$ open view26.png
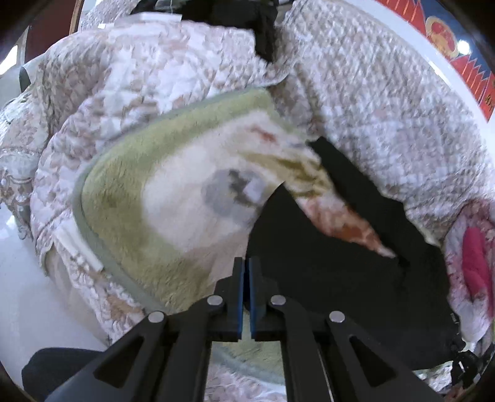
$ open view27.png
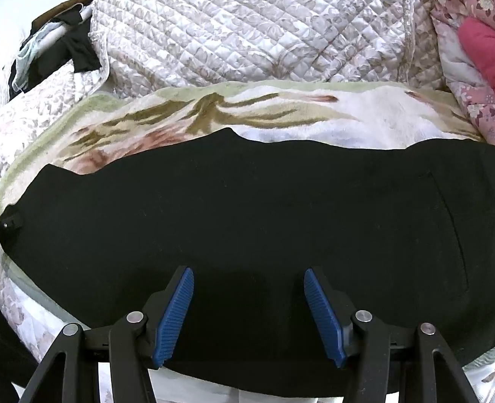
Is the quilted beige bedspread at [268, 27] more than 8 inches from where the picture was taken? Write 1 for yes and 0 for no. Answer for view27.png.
1

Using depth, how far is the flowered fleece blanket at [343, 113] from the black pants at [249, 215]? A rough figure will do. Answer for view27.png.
Roughly 8 inches.

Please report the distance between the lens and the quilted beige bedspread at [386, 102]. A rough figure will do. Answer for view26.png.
The quilted beige bedspread at [386, 102] sits about 14 inches away.

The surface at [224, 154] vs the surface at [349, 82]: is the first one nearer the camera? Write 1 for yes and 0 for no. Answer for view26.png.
1

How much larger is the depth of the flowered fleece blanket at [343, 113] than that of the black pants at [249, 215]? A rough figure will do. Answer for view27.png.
5 inches farther.

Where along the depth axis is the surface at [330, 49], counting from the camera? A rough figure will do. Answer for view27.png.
Depth: 15 inches.

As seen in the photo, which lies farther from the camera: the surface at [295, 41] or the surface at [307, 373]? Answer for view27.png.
The surface at [295, 41], it's more distant.

